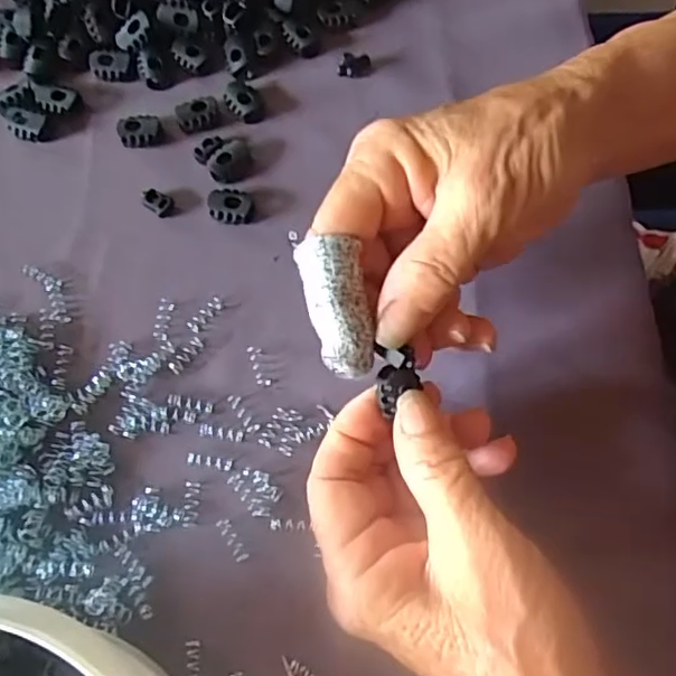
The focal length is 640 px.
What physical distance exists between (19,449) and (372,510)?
14.9cm

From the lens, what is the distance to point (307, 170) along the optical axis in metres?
0.31

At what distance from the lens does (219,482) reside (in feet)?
0.87

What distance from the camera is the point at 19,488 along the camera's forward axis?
25.5cm

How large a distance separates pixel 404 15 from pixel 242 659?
32.4cm

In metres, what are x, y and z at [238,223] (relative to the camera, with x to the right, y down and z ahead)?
(-0.047, -0.054, 0.304)

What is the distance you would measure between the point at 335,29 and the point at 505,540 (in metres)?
0.28

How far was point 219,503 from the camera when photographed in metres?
0.26

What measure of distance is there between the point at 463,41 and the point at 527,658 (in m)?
0.30

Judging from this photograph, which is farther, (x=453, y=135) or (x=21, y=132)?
(x=21, y=132)

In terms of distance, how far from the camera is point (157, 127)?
0.32m

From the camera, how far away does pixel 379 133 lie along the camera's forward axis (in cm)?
21.9

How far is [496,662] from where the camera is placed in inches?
7.08

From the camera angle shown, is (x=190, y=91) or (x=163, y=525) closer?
(x=163, y=525)

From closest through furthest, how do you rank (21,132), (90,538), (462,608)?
1. (462,608)
2. (90,538)
3. (21,132)

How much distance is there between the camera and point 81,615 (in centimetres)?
24.2

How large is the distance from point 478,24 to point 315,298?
0.22 meters

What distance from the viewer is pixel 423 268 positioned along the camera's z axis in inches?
8.25

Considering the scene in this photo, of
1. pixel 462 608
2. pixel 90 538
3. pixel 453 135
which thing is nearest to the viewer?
pixel 462 608

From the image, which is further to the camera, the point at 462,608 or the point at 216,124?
the point at 216,124

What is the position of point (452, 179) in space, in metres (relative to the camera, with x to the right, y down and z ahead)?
(0.038, -0.052, 0.211)

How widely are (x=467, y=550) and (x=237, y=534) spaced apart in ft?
0.35

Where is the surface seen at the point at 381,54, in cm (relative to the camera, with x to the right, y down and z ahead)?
(2.3, -15.1, 34.1)
